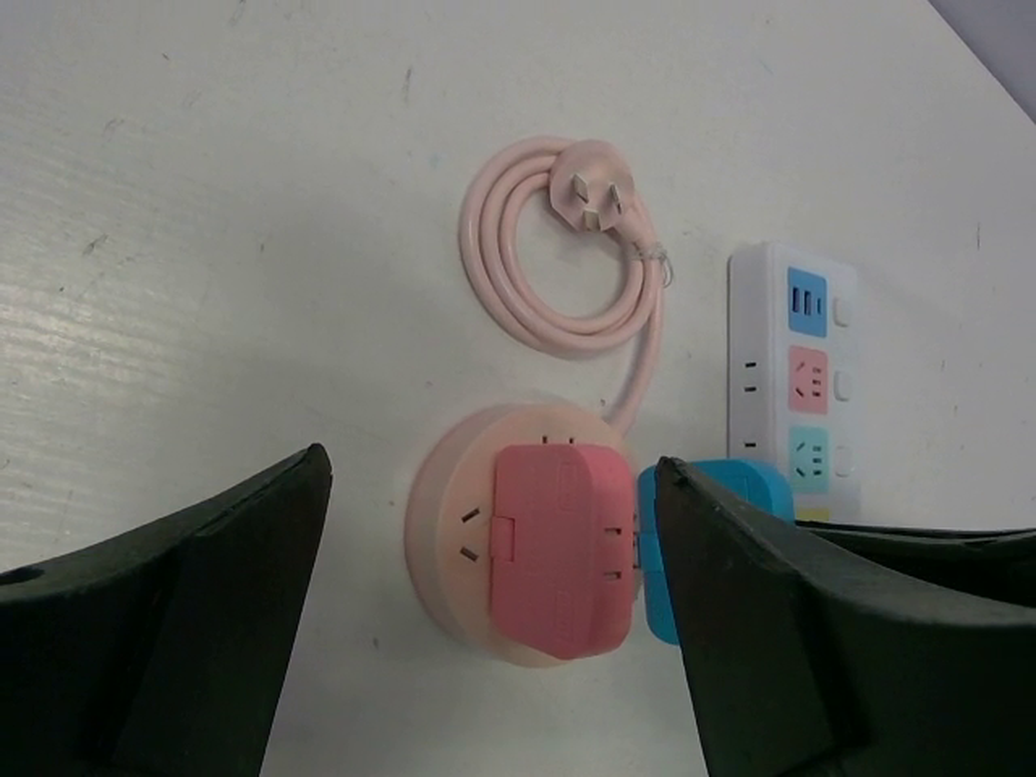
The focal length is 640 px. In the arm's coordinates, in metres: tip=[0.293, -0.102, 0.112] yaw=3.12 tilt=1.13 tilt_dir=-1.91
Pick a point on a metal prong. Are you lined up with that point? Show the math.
Metal prong: at (580, 186)
Spot straight below the gripper: (350, 473)
Error right in the picture ≈ 0.081 m
Error up in the picture ≈ 0.123 m
Picture right, in the arm's axes = (cos(yaw), sin(yaw)) = (cos(3.12), sin(3.12)) = (-1.000, 0.022)
Picture up, in the arm's axes = (-sin(yaw), cos(yaw)) = (-0.022, -1.000)
Move = error right * picture right + error up * picture up = 0.081 * (-1.000, 0.022) + 0.123 * (-0.022, -1.000) = (-0.084, -0.121) m
Target = tip + move = (0.293, -0.102) + (-0.084, -0.121) = (0.209, -0.223) m
Distance to move = sqrt((-0.084)^2 + (-0.121)^2) = 0.147 m
Lined up (within 0.02 m)? 0.147 >= 0.02, so no
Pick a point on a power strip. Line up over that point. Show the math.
Power strip: at (793, 411)
Spot straight below the gripper: (350, 473)
Error right in the picture ≈ 0.218 m
Error up in the picture ≈ 0.037 m
Picture right, in the arm's axes = (cos(yaw), sin(yaw)) = (cos(3.12), sin(3.12)) = (-1.000, 0.022)
Picture up, in the arm's axes = (-sin(yaw), cos(yaw)) = (-0.022, -1.000)
Move = error right * picture right + error up * picture up = 0.218 * (-1.000, 0.022) + 0.037 * (-0.022, -1.000) = (-0.219, -0.032) m
Target = tip + move = (0.293, -0.102) + (-0.219, -0.032) = (0.074, -0.134) m
Distance to move = sqrt((-0.219)^2 + (-0.032)^2) = 0.221 m
Lined up before moving (within 0.02 m)? 0.221 >= 0.02, so no
